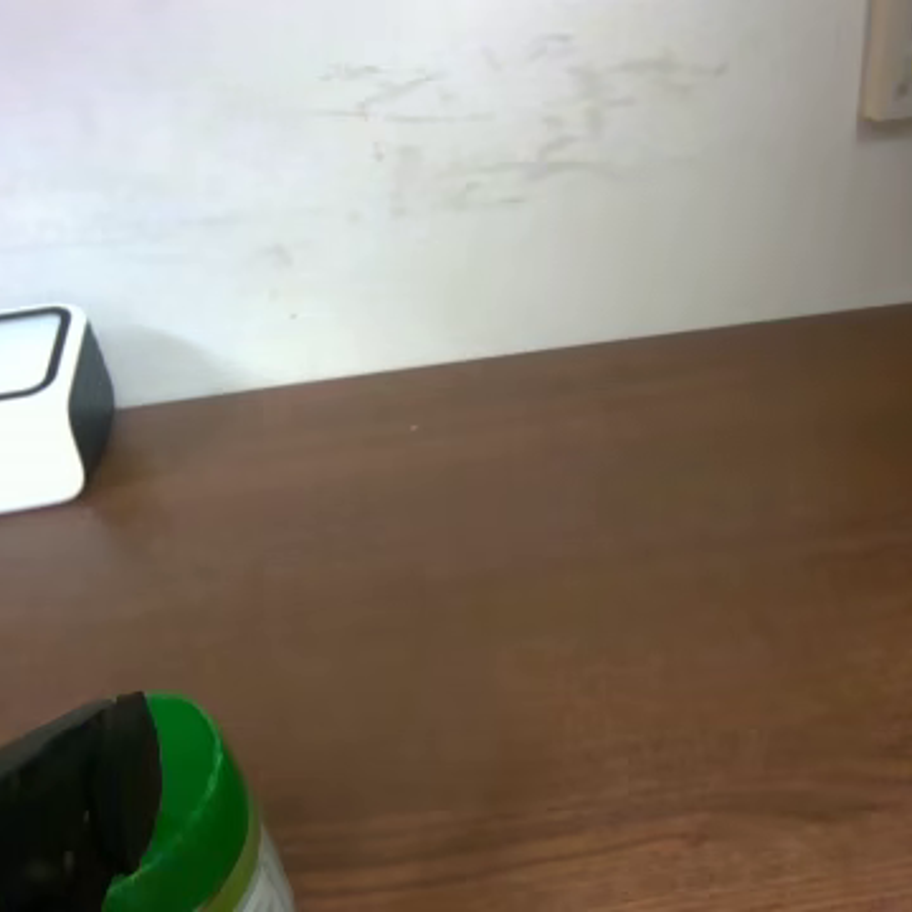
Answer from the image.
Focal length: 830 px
The gripper is lined up with the green-lidded jar once it moves 75 mm left and 92 mm down.
In this image, the depth of the green-lidded jar is roughly 185 mm.
